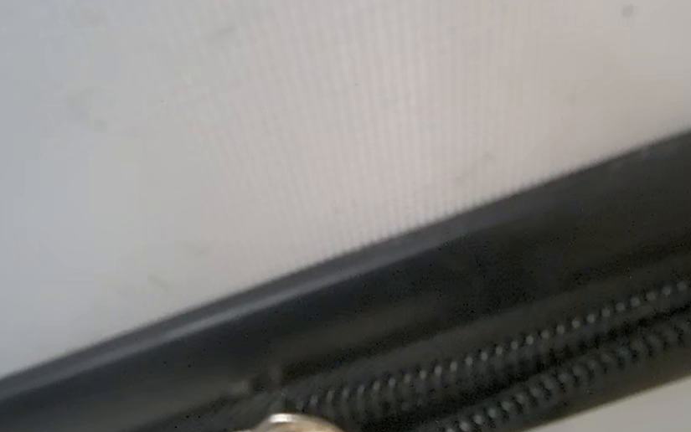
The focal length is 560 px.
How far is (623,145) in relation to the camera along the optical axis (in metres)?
0.05

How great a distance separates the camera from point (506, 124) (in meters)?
0.05

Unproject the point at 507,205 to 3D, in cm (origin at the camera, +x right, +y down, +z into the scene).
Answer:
(1.6, -0.1, 5.4)

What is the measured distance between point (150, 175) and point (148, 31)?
1.2 cm

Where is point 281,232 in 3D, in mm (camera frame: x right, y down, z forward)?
(-6, 2, 58)

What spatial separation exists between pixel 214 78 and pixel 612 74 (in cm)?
3.4

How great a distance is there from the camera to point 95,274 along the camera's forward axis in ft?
0.20

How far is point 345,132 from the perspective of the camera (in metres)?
0.05

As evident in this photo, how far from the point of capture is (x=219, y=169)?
0.05m

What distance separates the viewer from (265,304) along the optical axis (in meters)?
0.06

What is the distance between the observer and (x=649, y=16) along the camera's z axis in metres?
0.04

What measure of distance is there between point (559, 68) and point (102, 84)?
0.04 meters

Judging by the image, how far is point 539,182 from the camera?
5.4cm

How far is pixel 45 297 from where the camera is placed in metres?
0.06

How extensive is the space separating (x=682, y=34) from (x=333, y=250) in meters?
0.04

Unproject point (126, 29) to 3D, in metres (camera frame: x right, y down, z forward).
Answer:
(-0.017, -0.014, 0.048)
